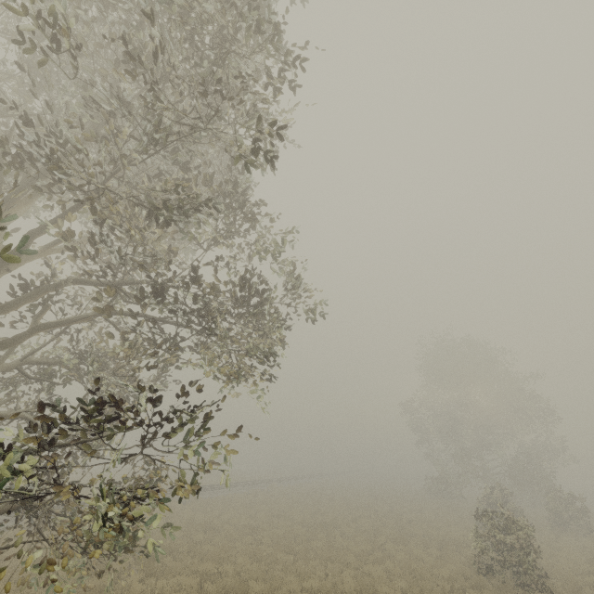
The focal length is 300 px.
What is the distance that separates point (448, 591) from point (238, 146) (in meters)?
17.4

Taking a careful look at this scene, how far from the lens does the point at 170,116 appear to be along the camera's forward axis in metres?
7.88

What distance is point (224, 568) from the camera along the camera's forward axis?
1212cm

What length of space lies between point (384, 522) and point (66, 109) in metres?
27.5

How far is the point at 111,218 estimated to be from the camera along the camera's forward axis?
6.93 meters

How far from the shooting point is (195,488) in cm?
507

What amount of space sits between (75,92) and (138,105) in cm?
187

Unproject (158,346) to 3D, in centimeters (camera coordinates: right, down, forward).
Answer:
(-300, 107, 642)

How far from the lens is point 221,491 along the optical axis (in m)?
29.8

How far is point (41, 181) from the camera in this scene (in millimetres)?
6848

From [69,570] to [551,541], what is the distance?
2616 cm

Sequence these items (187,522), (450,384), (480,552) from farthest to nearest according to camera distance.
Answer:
(450,384) > (187,522) > (480,552)

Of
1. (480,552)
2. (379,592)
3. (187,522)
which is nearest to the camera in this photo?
(379,592)

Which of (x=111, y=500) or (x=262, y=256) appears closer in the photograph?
(x=111, y=500)

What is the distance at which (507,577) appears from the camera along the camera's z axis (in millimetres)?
13461

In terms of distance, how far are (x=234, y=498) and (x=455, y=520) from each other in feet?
61.5

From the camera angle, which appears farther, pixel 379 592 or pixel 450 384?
pixel 450 384

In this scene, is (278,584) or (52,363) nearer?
(52,363)

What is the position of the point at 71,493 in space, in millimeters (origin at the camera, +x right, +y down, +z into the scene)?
(-3314, 2879, 4355)

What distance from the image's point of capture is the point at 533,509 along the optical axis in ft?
103
